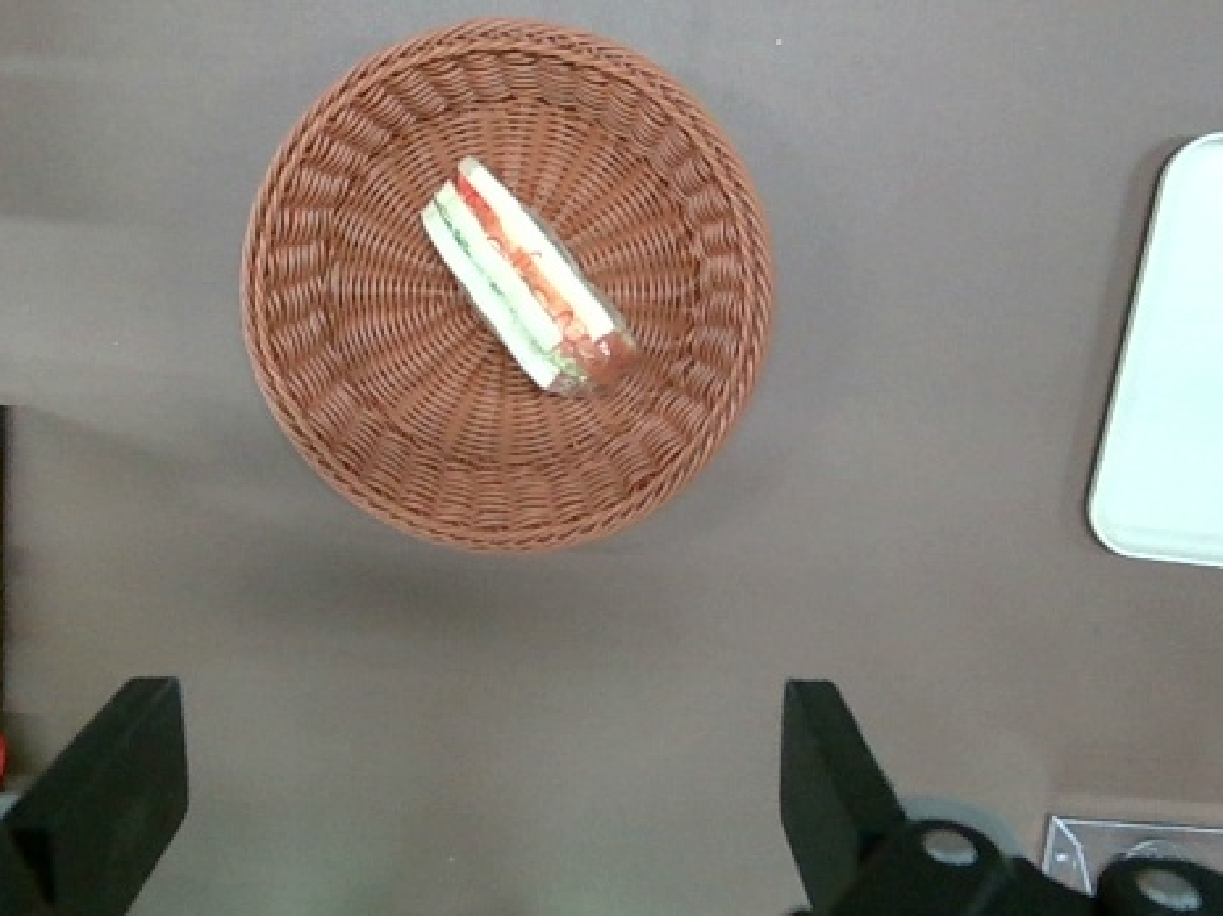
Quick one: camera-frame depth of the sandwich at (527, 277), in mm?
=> 514
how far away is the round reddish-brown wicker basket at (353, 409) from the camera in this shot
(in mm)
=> 602
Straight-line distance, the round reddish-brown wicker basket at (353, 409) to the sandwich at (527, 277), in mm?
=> 154
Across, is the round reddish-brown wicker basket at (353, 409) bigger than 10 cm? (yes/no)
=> Yes.
